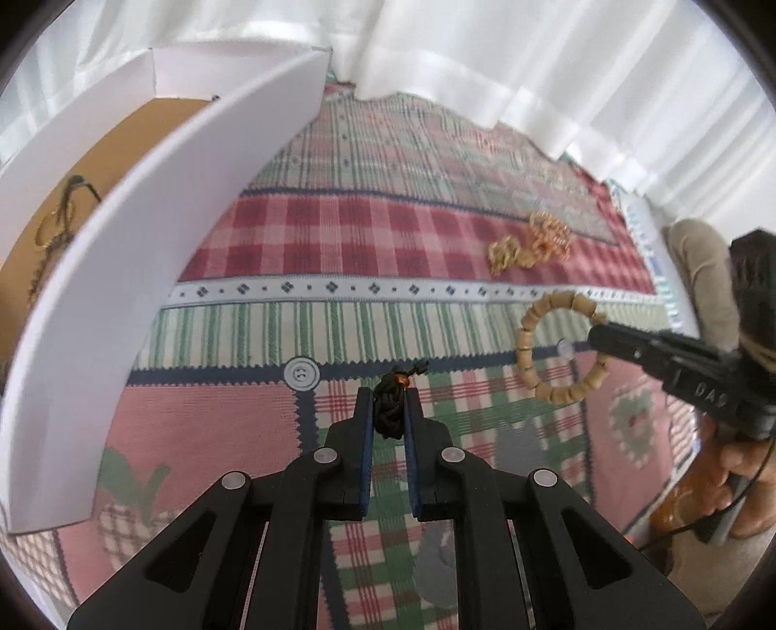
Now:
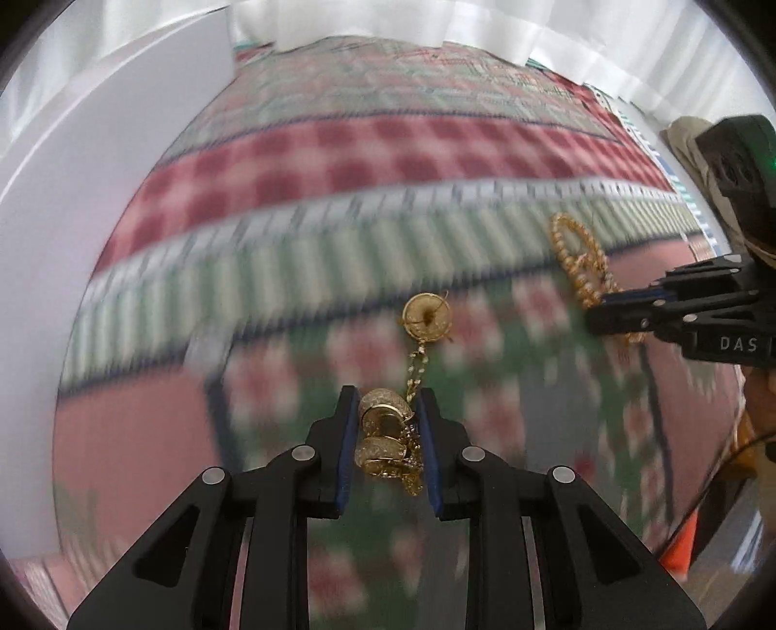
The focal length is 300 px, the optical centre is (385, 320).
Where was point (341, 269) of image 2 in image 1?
[402, 336]
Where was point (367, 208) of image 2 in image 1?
[423, 293]
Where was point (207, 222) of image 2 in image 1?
[303, 271]
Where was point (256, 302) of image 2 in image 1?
[343, 347]
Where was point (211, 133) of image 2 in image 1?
[300, 177]
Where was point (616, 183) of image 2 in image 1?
[603, 290]
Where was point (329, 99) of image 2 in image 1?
[400, 175]
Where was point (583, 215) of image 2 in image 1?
[566, 317]
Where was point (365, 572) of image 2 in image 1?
[387, 536]
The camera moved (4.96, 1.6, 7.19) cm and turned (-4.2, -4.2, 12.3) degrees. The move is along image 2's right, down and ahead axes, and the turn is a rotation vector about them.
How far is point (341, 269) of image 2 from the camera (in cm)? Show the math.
Match in image 1: (402, 336)
Lens distortion: small
Without the rotation = (402, 336) rotated by (4.2, 4.2, -12.3) degrees = (425, 308)
Shift in x = 425 - 341 = 84 px
Pixels from centre = 425 - 385 = 40 px
Depth = (focal length * move right - pixels from centre * move ahead) / shift = (300 * 4.96 - 40 * 7.19) / 84 = (1488 - 287.6) / 84 = 1200.4 / 84 = 14.3 cm
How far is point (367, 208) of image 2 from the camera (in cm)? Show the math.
Match in image 1: (423, 293)
Lens distortion: small
Without the rotation = (423, 293) rotated by (4.2, 4.2, -12.3) degrees = (437, 260)
Shift in x = 437 - 367 = 70 px
Pixels from centre = 437 - 385 = 52 px
Depth = (focal length * move right - pixels from centre * move ahead) / shift = (300 * 4.96 - 52 * 7.19) / 70 = (1488 - 373.88) / 70 = 1114.12 / 70 = 15.9 cm
